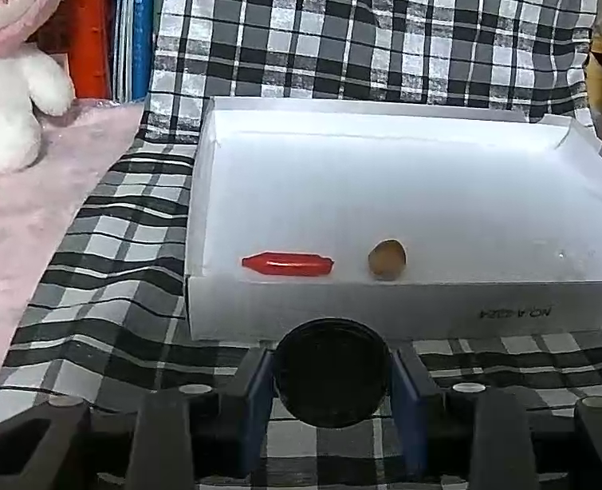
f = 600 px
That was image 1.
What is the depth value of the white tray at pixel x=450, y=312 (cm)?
26.8cm

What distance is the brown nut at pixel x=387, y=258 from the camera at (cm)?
30.9cm

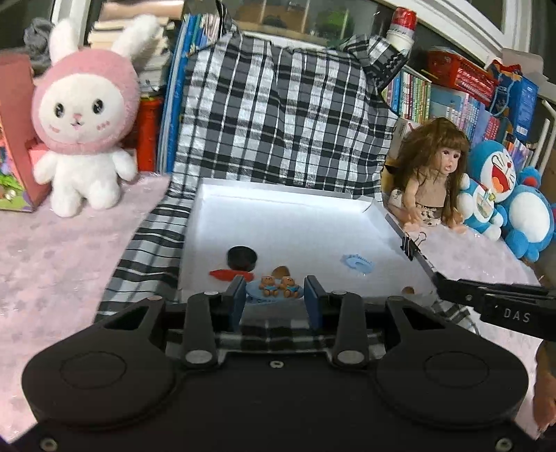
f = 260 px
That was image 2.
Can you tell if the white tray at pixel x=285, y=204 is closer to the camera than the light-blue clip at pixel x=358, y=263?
no

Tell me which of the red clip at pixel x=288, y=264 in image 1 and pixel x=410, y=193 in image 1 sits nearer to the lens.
the red clip at pixel x=288, y=264 in image 1

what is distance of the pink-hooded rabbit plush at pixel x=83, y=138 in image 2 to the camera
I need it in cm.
26.2cm

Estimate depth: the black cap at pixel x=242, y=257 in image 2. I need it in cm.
28.7cm

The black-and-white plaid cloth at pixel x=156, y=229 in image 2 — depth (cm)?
30.5cm

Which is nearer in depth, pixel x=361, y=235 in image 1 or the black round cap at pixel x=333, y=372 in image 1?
the black round cap at pixel x=333, y=372 in image 1

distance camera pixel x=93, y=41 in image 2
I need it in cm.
29.6cm

